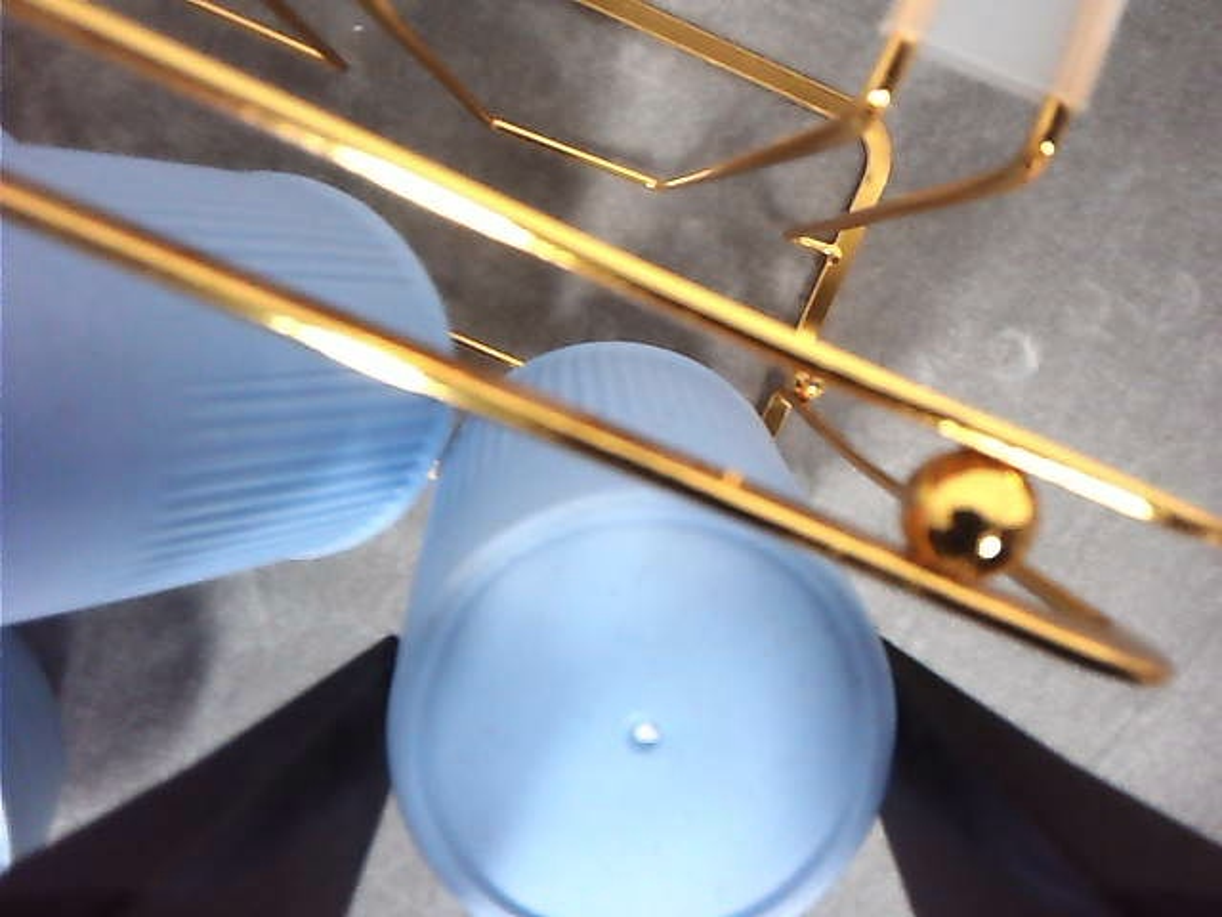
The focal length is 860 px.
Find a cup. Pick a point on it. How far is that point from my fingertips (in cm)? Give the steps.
Where the fingertips would meet: pixel (633, 662), depth ≈ 12.3 cm
Cup: pixel (642, 715), depth ≈ 9.0 cm
Forward = object depth − fingertip depth = 9.0 − 12.3 = -3.3 cm
Right of the fingertips ≈ 0.1 cm
Down from the fingertips ≈ -0.3 cm
Distance = √(forward² + right² + down²) = √((-3.3)² + 0.1² + (-0.3)²) = 3.3 cm
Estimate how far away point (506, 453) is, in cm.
10.5
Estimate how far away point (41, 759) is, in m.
0.225
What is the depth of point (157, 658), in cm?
24.5
